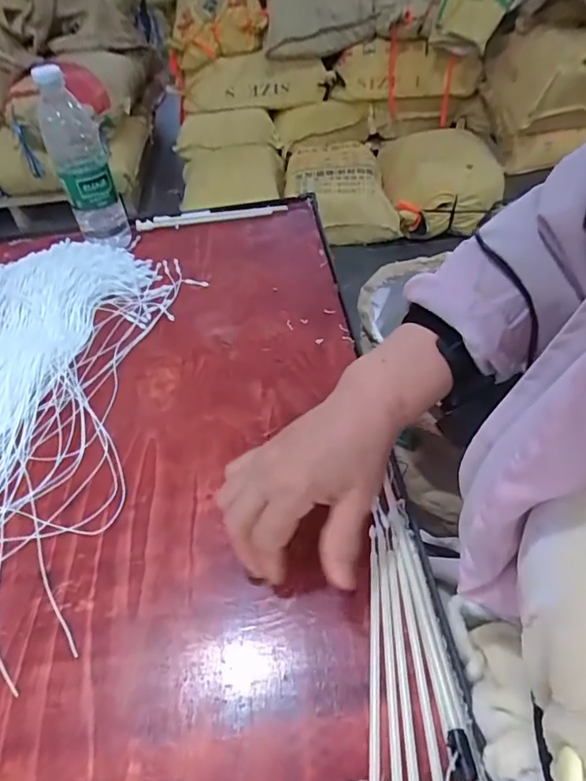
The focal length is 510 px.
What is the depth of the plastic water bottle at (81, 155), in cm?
64.0
